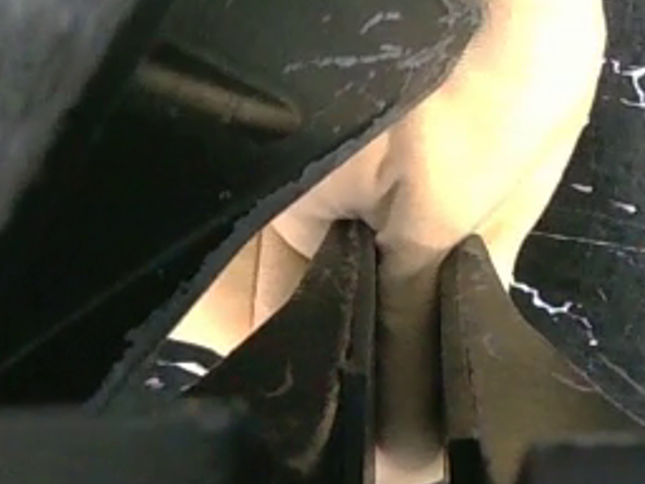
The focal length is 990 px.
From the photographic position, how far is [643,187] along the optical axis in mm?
148

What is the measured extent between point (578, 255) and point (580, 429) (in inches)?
3.19

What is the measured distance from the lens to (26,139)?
52 mm

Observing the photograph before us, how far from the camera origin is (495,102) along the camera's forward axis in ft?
0.410

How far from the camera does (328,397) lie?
0.281ft

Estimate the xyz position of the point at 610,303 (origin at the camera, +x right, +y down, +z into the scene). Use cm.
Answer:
(4.6, 1.0, 15.4)

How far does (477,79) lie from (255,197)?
0.136 ft

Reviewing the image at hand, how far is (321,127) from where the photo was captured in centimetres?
10.0

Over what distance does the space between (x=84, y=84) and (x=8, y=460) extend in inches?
0.87

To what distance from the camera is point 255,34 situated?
0.077m

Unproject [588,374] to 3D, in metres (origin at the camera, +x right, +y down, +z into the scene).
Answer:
(0.024, 0.012, 0.088)

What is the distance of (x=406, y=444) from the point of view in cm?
12.7

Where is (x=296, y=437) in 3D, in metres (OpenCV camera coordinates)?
(-0.002, 0.014, 0.075)

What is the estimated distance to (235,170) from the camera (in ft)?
0.297

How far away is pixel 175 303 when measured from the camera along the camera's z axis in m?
0.095
